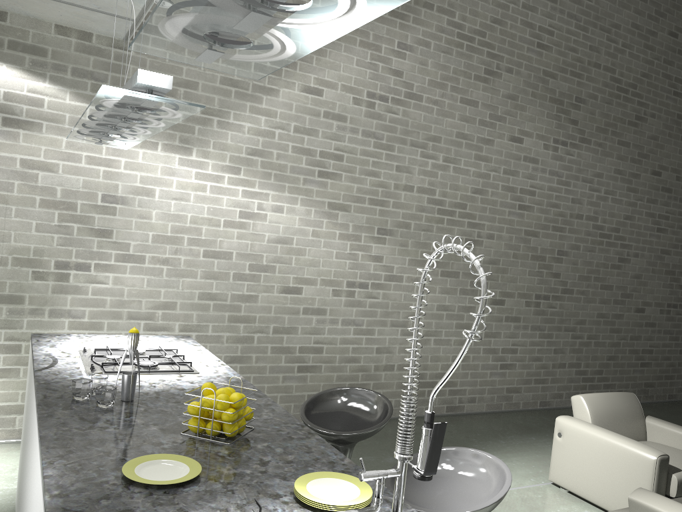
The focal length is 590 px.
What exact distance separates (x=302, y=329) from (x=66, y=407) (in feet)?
10.5

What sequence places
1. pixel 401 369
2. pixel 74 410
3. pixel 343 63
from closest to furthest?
pixel 74 410 → pixel 343 63 → pixel 401 369

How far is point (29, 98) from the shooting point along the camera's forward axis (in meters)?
4.13

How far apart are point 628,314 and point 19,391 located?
673cm

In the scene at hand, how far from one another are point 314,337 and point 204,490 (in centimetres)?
374

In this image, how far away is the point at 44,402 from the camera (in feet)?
7.15

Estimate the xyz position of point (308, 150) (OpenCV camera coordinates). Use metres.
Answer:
(-0.28, -0.92, 5.17)

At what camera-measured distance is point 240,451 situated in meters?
1.90

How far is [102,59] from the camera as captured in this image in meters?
4.33

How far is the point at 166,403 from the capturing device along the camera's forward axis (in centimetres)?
232

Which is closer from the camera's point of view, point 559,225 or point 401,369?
point 401,369

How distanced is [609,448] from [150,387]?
3186 millimetres

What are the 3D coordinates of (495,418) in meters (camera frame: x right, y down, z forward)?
(1.63, 1.71, 6.22)

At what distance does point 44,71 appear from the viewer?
4.16 metres

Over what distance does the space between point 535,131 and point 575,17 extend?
55.4 inches

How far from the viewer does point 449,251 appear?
3.46ft

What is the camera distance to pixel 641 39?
7152mm

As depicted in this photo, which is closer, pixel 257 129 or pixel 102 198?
pixel 102 198

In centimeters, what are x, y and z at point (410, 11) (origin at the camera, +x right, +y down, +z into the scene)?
(66, -230, 556)

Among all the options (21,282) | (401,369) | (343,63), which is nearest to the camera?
(21,282)

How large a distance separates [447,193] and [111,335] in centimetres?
360

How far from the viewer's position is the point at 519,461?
4.98 m
